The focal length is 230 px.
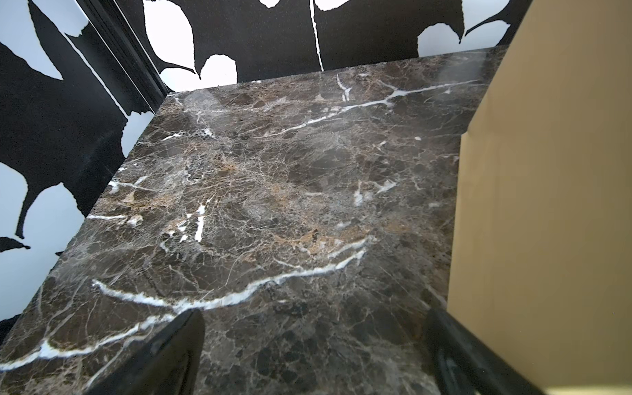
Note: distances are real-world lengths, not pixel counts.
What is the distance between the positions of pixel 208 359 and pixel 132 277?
0.329ft

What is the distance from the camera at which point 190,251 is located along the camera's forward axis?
0.658 feet

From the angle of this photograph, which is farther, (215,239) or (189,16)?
(189,16)

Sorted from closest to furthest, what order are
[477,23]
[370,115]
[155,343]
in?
[155,343]
[370,115]
[477,23]

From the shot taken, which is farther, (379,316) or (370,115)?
(370,115)

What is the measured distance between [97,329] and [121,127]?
0.301m

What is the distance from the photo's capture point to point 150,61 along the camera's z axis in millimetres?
382

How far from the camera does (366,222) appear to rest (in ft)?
0.637

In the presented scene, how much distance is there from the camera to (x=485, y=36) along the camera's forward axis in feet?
1.171

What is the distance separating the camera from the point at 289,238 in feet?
0.640

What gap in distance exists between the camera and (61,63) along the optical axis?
0.276m

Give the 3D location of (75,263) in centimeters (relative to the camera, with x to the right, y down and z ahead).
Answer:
(-21.9, 5.6, 20.9)

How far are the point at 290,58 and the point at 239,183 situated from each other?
246 millimetres

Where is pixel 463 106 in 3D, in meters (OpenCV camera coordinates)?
(0.171, -0.100, 0.266)

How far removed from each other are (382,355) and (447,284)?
0.062 metres

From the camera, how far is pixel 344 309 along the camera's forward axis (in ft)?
0.519

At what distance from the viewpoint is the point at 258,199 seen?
0.225 meters

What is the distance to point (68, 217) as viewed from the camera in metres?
0.272

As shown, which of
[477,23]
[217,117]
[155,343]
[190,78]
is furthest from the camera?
[190,78]

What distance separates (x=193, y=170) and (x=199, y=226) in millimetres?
79

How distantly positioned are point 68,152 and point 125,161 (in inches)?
2.52

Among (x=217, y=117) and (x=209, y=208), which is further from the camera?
(x=217, y=117)

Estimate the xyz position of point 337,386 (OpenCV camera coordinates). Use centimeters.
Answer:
(1.2, 10.1, 13.6)
